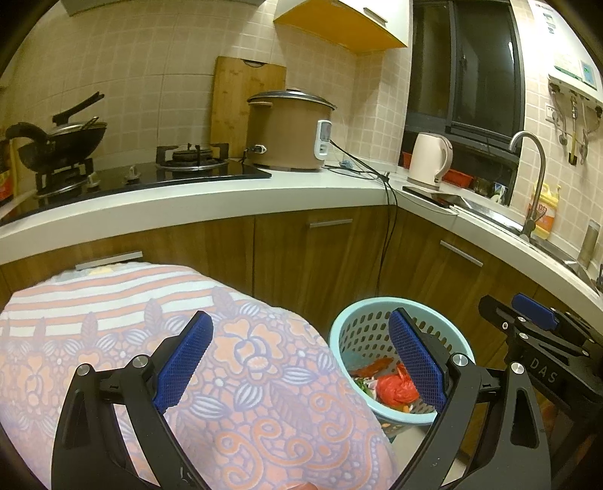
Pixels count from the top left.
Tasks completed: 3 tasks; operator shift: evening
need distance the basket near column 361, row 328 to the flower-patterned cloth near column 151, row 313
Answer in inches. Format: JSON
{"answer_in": 14.7}

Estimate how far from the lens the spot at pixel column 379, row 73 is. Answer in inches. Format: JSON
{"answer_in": 34.5}

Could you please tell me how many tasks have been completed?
3 tasks have been completed.

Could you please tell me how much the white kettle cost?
Sorry, the photo can't show its price.

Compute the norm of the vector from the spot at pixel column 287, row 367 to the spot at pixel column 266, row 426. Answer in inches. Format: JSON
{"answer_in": 2.9}

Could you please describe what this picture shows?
It shows a kitchen with wooden cabinets, a white countertop holding various appliances, a surface covered in patterned cloth, and black gripper arms with blue pads in the foreground.

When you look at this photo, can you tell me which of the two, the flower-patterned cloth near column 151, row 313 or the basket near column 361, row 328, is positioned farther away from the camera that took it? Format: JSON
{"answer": "basket"}

